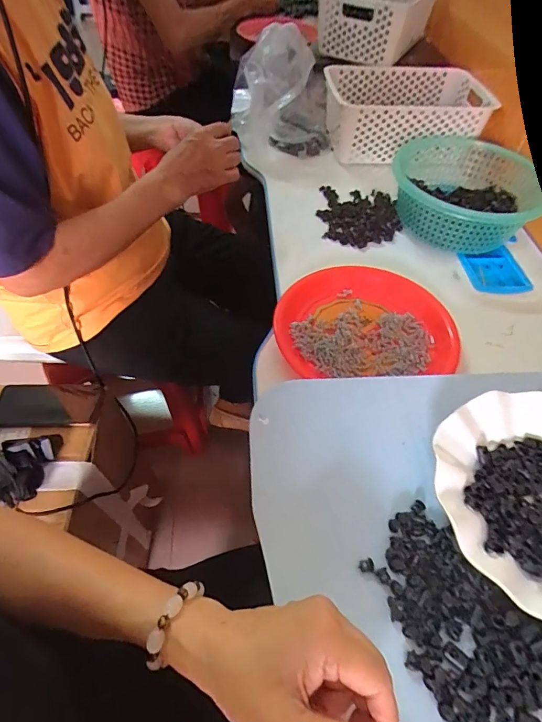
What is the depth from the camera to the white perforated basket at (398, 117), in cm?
80.5
